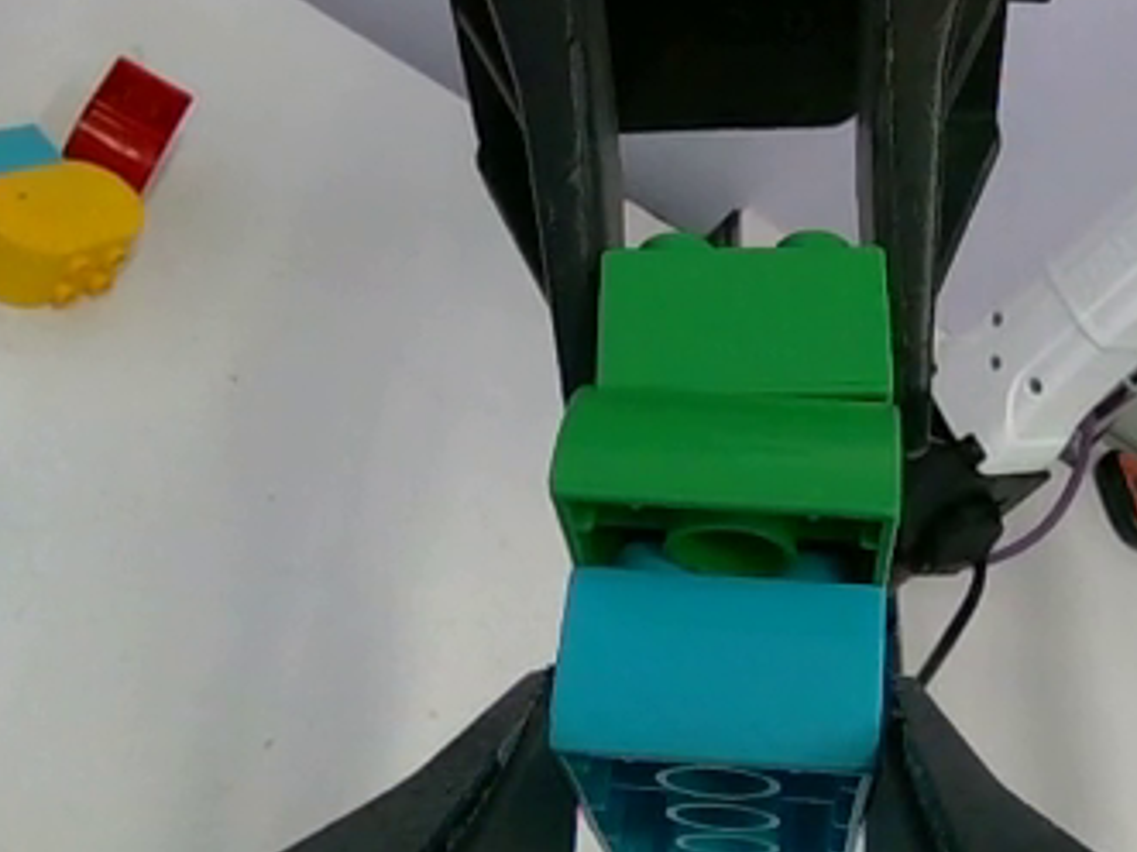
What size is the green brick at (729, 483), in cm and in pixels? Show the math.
Actual span: about 3.2 cm
Edge pixels: (551, 473), (897, 494)
Span in pixels = sqrt((897 - 551)^2 + (494 - 473)^2) = 347 px
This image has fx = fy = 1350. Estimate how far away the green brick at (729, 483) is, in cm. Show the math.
Distance = focal length * actual span / span in pixels = 1350 * 3.2 / 347 = 12.4 cm
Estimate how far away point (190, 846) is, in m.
0.43
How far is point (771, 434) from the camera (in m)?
0.13
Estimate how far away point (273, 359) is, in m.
0.57
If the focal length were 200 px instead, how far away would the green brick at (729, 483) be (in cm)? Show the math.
Distance = focal length * actual span / span in pixels = 200 * 3.2 / 347 = 1.8 cm
